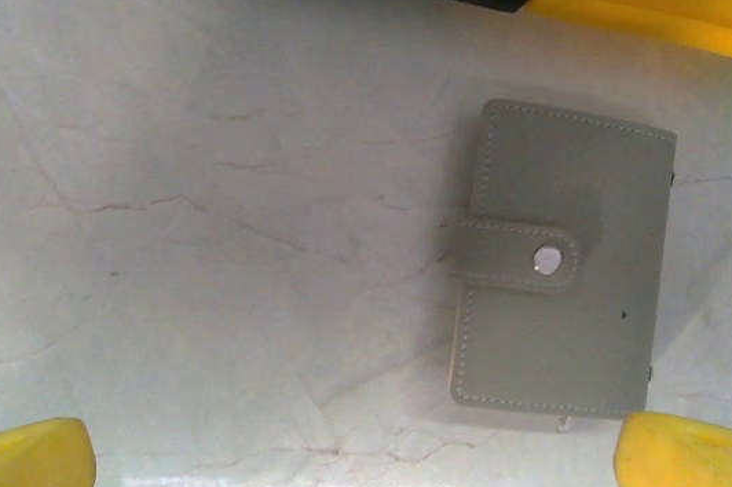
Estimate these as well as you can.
The gripper's remaining advance to be level with the snapped-shut card holder near column 562, row 271 is 9 cm.
With the gripper as reference, the snapped-shut card holder near column 562, row 271 sits to the right.
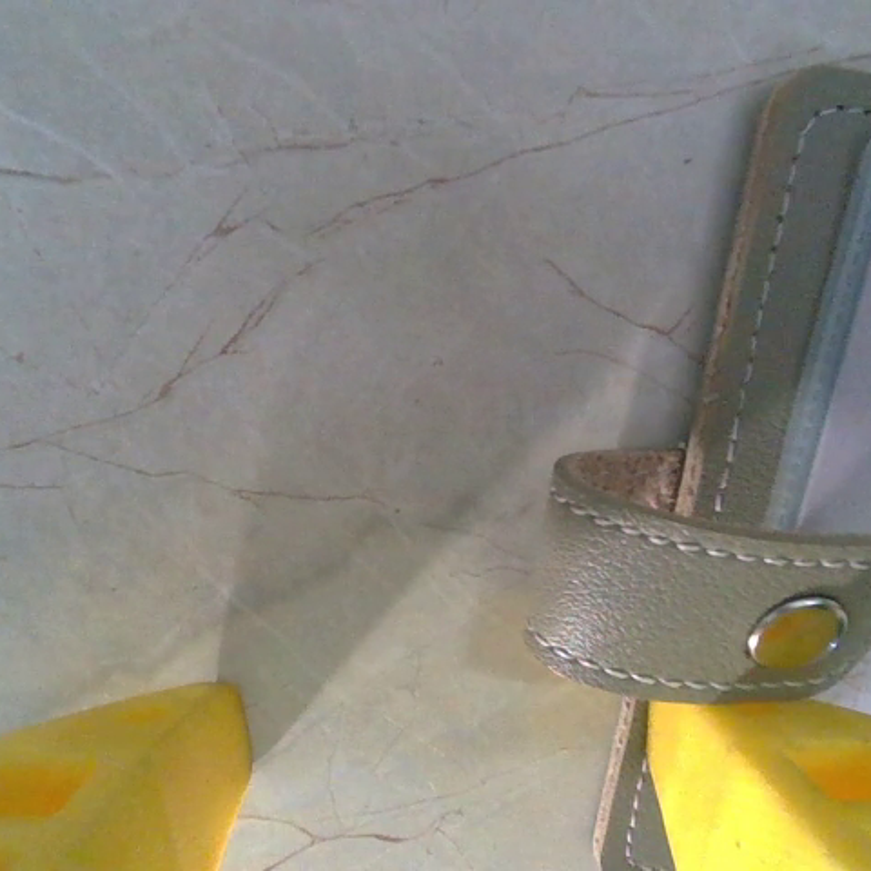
With the gripper as reference, the strap near column 681, row 590 sits to the right.
